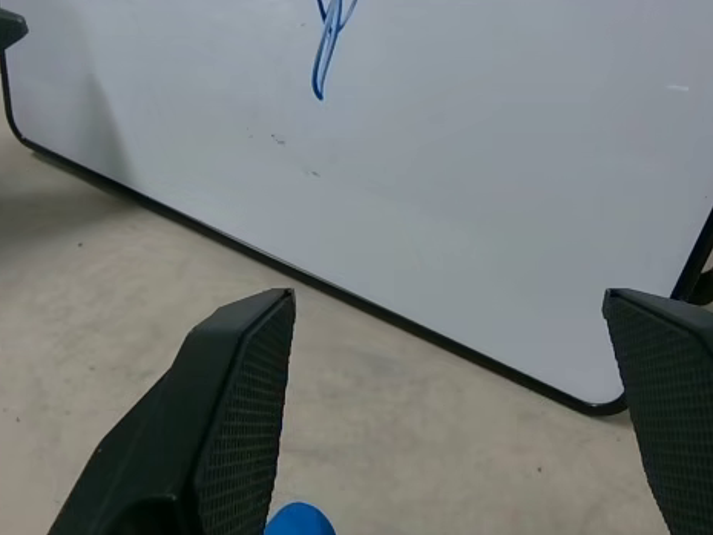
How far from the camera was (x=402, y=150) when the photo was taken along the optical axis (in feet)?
0.618

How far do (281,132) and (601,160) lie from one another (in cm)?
10.7

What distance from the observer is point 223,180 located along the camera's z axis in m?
0.233

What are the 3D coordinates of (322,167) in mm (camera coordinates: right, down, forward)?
(-11, -34, 207)

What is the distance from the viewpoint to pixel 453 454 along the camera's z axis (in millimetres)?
181

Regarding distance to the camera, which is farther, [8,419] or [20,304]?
[20,304]

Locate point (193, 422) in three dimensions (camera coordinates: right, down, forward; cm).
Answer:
(-1.7, 1.6, 6.5)

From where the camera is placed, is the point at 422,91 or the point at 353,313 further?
the point at 353,313

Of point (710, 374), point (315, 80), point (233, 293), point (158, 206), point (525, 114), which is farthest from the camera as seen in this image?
point (158, 206)

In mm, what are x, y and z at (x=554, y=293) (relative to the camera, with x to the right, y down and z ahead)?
(60, 8, 182)

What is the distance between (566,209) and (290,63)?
0.329 feet

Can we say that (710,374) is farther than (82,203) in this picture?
No

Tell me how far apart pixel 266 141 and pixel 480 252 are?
8.6 centimetres

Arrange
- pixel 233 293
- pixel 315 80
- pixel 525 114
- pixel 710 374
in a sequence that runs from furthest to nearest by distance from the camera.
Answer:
pixel 233 293
pixel 315 80
pixel 525 114
pixel 710 374

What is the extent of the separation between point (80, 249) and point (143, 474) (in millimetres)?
210

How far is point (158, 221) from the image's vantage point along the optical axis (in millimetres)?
264

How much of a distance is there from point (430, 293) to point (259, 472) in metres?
0.131

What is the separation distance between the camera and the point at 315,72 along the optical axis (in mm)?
194

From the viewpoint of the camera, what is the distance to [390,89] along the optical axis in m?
0.183

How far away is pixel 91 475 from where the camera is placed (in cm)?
6.3

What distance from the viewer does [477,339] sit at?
202 mm

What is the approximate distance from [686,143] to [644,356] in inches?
3.43

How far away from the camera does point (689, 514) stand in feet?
0.244
